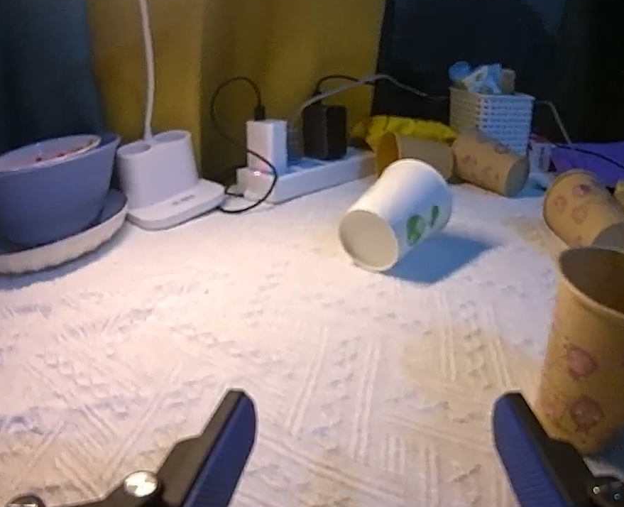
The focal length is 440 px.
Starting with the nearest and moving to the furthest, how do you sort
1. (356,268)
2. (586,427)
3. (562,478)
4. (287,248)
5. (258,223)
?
1. (562,478)
2. (586,427)
3. (356,268)
4. (287,248)
5. (258,223)

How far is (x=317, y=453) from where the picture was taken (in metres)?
0.182

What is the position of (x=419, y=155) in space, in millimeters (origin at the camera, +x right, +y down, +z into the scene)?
(127, -120, 503)

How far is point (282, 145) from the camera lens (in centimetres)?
48.9

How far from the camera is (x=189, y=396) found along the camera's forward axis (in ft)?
0.702

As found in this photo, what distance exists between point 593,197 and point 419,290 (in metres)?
0.187

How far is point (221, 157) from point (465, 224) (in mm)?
303

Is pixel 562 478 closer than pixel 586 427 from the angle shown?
Yes

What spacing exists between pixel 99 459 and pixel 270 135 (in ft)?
1.249

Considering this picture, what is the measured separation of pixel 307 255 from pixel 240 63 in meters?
0.287

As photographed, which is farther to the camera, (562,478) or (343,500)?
(343,500)

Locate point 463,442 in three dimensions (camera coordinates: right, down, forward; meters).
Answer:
(0.070, 0.089, 0.182)

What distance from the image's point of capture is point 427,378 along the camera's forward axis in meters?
0.225

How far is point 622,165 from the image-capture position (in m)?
0.511

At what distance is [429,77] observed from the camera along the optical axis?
683 mm

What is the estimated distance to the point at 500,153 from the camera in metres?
0.480

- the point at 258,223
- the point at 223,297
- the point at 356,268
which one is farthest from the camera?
the point at 258,223

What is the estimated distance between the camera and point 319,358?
0.798 feet

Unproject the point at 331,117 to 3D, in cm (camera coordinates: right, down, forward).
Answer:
(2.1, -16.8, 52.1)

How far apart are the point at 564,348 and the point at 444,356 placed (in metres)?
0.091

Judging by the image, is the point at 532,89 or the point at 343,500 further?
the point at 532,89

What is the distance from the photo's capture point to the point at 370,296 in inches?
11.96

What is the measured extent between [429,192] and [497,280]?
0.089 metres
